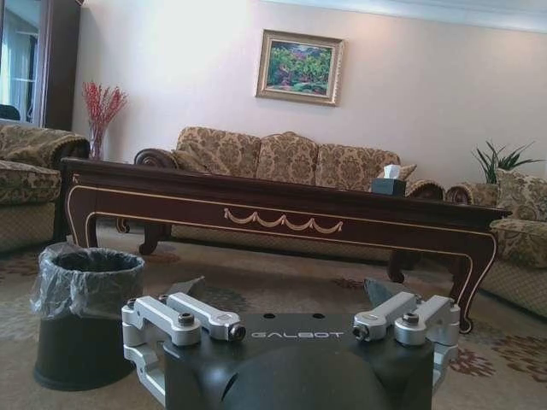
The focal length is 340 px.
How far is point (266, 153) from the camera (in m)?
3.07
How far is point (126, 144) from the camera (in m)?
3.35
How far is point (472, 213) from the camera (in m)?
1.27
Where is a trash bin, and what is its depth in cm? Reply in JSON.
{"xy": [82, 289], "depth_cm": 68.8}
